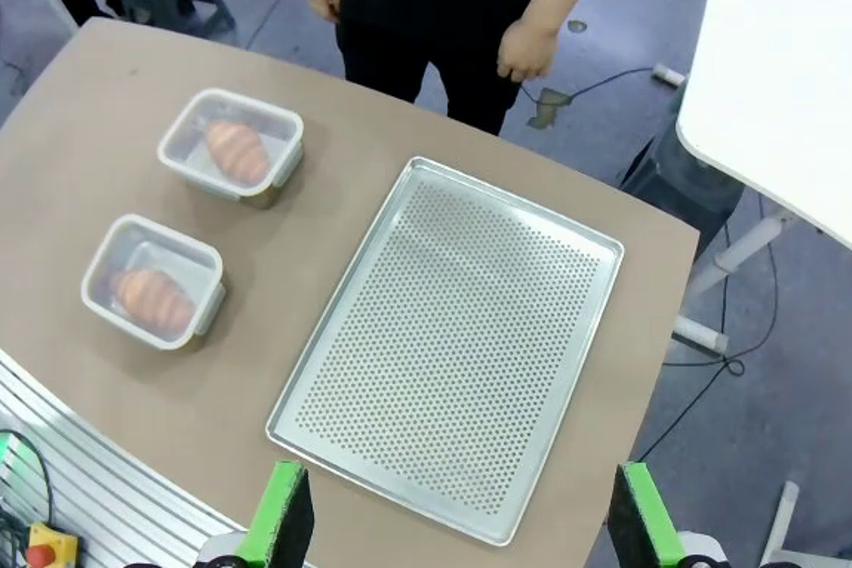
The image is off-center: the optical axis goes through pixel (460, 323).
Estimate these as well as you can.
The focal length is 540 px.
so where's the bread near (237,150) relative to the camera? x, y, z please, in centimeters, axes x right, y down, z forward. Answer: -31.6, -24.6, 69.1
